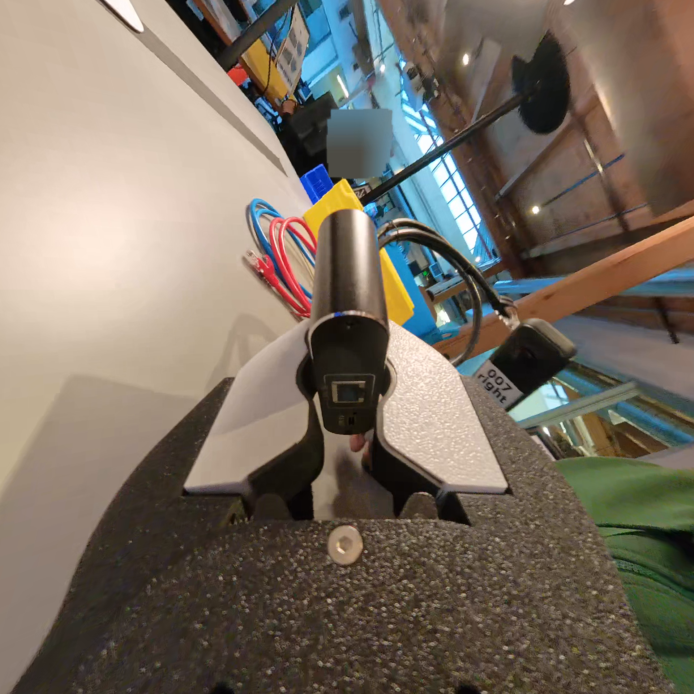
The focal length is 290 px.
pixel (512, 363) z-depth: 243 millimeters
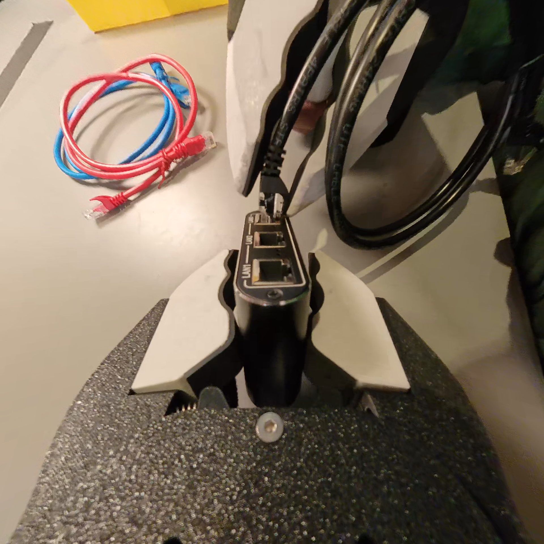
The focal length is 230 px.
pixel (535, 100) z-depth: 132 millimeters
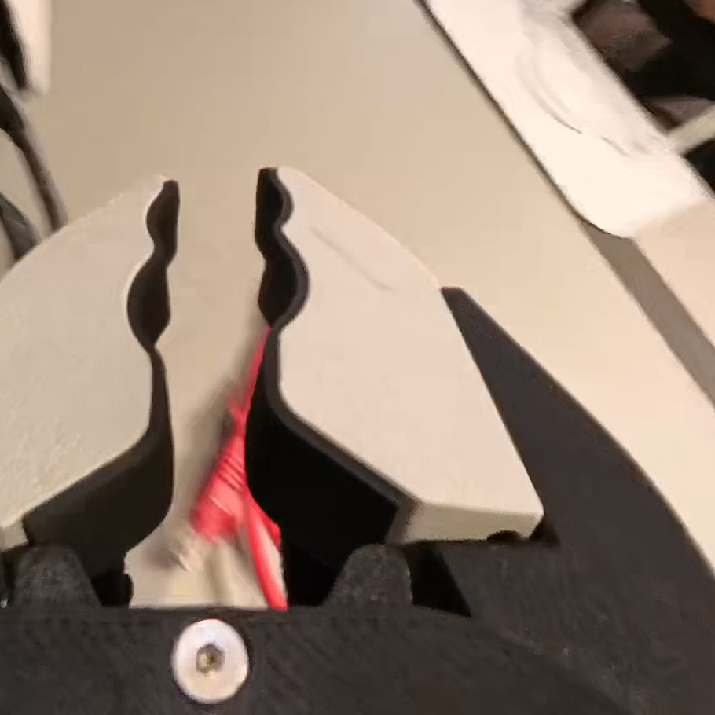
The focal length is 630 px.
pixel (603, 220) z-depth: 470 millimeters
